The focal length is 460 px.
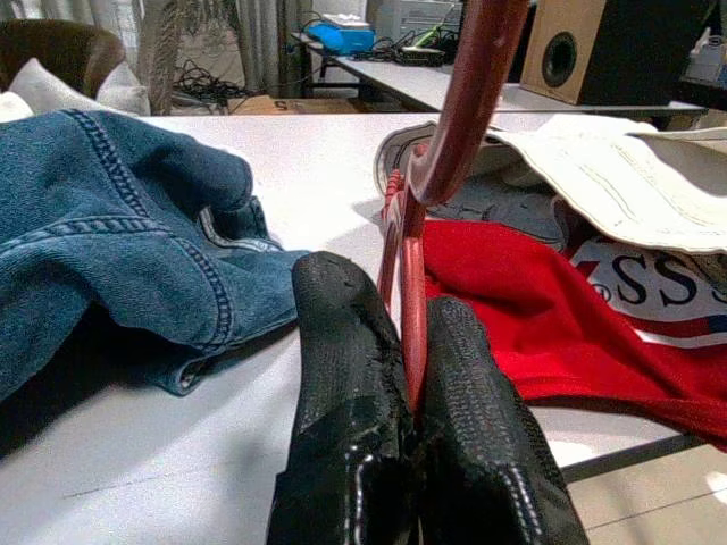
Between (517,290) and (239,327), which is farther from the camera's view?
(517,290)

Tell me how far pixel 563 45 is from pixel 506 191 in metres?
0.786

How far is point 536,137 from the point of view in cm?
32.8

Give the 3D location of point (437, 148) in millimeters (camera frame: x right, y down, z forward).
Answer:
(10, -16, 60)

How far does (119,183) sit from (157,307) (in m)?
0.071

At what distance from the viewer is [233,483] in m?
0.199

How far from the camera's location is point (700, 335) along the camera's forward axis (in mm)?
265

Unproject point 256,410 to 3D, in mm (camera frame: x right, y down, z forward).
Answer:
(-55, 73, 233)

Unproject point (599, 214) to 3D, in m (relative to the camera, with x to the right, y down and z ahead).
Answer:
(0.142, -0.032, 0.275)

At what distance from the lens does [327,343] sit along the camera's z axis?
2.71 inches

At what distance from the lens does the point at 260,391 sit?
0.805 feet

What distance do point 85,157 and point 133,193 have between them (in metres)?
0.026

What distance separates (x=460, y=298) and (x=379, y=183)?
147mm

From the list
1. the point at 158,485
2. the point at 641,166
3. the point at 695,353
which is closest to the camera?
the point at 158,485

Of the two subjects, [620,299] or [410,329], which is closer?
[410,329]

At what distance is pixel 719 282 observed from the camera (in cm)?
27.4

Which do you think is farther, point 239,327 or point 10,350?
point 239,327

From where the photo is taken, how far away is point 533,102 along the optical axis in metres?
1.003

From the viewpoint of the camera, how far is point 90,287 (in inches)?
6.79

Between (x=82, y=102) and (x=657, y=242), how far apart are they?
1.273 metres

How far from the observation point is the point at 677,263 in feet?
0.958

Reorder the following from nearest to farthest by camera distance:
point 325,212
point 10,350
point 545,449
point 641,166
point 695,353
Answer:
1. point 545,449
2. point 10,350
3. point 695,353
4. point 641,166
5. point 325,212

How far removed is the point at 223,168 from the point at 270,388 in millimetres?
147
